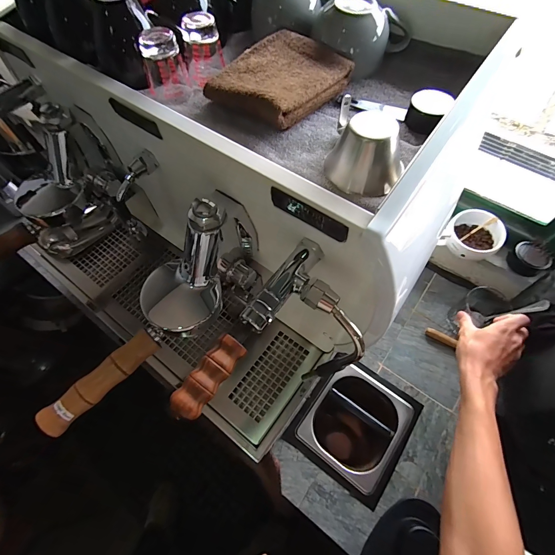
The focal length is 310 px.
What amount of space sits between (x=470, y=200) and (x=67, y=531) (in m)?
1.726

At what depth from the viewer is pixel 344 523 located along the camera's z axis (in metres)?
0.520

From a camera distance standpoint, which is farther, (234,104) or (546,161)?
(546,161)

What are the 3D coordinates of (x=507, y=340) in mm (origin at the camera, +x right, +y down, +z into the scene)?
(374, 102, 511)

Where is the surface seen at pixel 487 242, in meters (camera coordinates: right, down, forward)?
(0.433, -0.071, 0.646)

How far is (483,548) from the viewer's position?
33.7cm

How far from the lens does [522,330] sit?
21.13 inches

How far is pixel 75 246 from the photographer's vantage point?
0.606 metres

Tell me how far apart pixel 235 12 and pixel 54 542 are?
5.599 feet

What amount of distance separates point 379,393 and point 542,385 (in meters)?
0.262

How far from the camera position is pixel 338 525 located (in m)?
0.518

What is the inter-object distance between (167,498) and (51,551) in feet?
1.341

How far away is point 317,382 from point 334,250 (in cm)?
41.4

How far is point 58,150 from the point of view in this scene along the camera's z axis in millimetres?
429

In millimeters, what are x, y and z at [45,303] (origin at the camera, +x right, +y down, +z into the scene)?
(-901, 102, 1219)

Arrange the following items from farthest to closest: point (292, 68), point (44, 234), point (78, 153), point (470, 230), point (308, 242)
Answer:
point (470, 230) → point (44, 234) → point (78, 153) → point (292, 68) → point (308, 242)

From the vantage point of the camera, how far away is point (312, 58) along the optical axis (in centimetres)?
35.5

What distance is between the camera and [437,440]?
56.7 centimetres

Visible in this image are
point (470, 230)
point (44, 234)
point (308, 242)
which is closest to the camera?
point (308, 242)

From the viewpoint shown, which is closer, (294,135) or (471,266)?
(294,135)

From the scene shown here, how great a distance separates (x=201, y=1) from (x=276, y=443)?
67.5 cm

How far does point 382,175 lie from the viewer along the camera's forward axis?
0.281 metres

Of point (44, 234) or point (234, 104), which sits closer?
point (234, 104)
